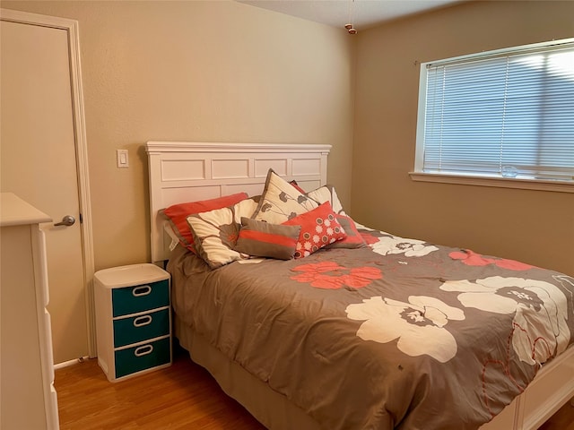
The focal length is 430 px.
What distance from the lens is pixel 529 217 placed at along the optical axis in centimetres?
294

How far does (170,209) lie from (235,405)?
1.28 m

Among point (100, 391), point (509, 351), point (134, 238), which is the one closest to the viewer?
point (509, 351)

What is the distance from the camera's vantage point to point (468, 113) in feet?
10.9

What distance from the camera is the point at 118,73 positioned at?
269cm

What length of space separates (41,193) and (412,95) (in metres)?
2.85

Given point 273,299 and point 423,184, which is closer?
point 273,299

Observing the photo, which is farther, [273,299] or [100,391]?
[100,391]

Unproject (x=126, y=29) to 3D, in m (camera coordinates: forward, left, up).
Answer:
(2.69, 1.01, 1.17)

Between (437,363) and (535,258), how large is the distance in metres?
1.94

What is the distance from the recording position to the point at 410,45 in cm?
355

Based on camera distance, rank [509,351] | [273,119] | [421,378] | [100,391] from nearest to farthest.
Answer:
[421,378] → [509,351] → [100,391] → [273,119]

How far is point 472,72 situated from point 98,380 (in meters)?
3.38

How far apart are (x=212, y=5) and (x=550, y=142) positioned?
252 cm

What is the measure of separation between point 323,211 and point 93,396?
1.75 meters

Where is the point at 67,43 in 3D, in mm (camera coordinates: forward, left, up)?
(2492, 1282, 1004)

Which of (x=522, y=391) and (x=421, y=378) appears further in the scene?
(x=522, y=391)

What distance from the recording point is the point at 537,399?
1.96 m

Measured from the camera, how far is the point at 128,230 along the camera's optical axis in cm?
285

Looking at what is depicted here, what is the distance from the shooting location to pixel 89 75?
8.49 feet

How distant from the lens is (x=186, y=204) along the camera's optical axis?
9.27 ft

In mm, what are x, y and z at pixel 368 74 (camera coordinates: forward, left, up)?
(3912, -745, 1288)

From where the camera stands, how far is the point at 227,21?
3111mm
